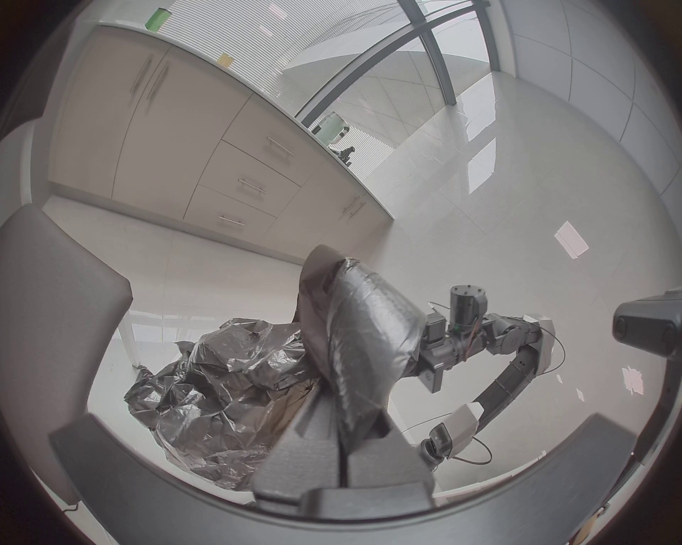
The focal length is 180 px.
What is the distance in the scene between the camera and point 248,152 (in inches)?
25.22

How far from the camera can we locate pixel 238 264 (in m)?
1.00

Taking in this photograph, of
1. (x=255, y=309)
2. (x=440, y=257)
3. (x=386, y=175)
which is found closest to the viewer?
(x=255, y=309)

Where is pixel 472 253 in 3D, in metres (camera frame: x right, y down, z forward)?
(0.847, -0.121, 1.014)

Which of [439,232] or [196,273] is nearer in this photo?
[196,273]

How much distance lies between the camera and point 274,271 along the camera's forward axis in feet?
3.96

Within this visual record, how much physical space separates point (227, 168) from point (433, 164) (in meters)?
1.45

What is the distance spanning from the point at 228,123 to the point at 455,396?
1.81 meters

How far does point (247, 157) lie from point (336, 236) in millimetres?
802

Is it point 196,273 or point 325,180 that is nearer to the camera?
point 196,273

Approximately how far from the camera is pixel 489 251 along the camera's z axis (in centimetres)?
94.9

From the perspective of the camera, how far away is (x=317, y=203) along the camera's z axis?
1.02 m

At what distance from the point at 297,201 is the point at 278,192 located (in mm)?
126

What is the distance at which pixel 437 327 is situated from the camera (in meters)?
0.23

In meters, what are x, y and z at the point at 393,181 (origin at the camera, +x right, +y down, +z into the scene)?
(0.460, -0.788, 1.463)

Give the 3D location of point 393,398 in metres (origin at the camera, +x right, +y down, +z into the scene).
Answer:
(0.377, 0.907, 1.125)

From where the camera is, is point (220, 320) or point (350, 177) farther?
point (350, 177)

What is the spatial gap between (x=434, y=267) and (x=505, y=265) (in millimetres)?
459

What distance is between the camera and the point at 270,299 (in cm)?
102.1

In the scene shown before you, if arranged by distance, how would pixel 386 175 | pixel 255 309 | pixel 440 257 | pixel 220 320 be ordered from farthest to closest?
pixel 386 175 > pixel 440 257 > pixel 255 309 > pixel 220 320

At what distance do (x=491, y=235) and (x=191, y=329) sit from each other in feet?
5.43

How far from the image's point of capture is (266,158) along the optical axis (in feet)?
2.28

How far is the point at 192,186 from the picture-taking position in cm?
62.3
